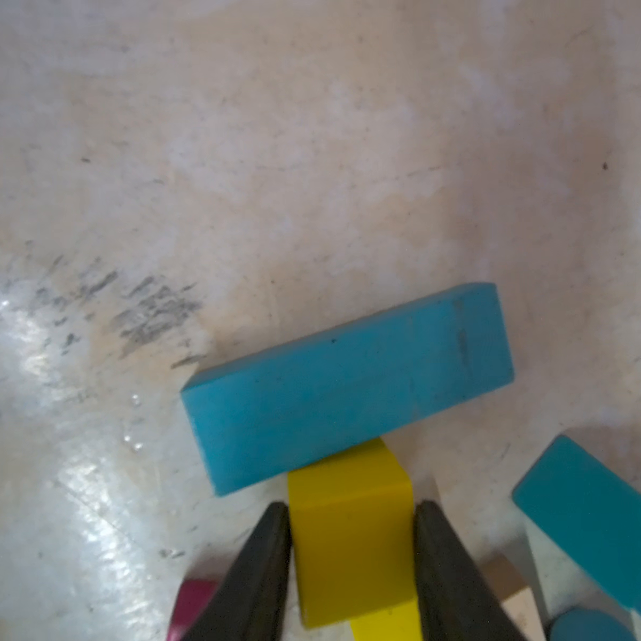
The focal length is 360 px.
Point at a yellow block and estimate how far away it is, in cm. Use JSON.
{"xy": [350, 533], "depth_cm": 8.3}
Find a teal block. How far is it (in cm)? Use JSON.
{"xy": [348, 383], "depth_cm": 9.7}
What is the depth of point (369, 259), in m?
0.109
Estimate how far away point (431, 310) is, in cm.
10.0
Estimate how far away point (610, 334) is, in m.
0.132
